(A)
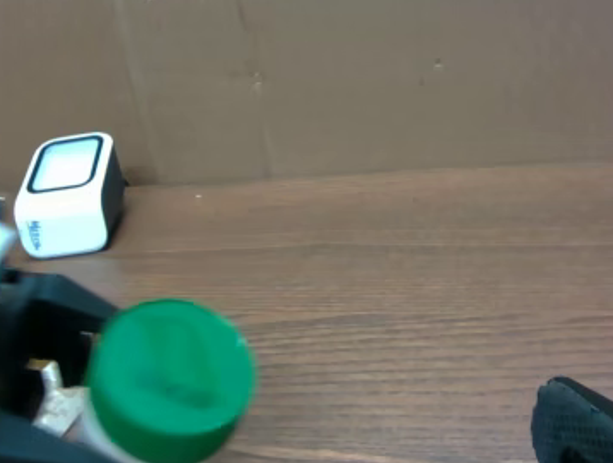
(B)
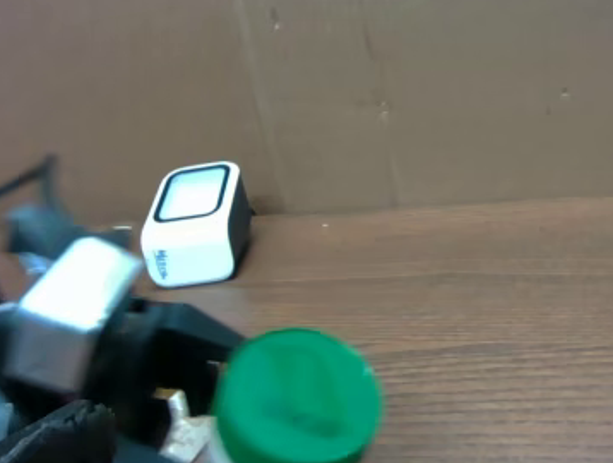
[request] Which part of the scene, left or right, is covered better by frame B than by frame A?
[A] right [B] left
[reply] B
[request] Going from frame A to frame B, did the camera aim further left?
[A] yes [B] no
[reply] A
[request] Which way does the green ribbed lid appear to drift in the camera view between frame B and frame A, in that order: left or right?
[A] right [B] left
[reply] B
